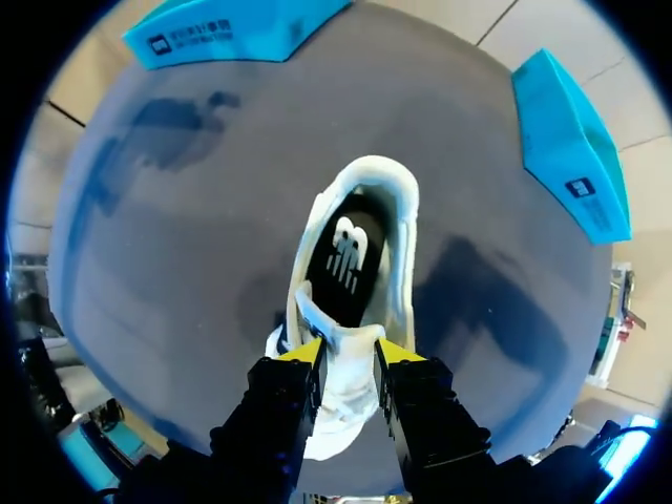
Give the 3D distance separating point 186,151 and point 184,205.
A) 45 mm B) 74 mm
B) 74 mm
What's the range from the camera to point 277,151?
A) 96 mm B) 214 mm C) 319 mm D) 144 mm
B) 214 mm
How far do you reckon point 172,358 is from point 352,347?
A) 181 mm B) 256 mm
B) 256 mm
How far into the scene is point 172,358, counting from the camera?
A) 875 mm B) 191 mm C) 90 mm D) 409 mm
B) 191 mm
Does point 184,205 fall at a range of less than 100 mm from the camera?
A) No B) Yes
A) No
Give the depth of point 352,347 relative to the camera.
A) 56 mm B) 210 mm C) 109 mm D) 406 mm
C) 109 mm
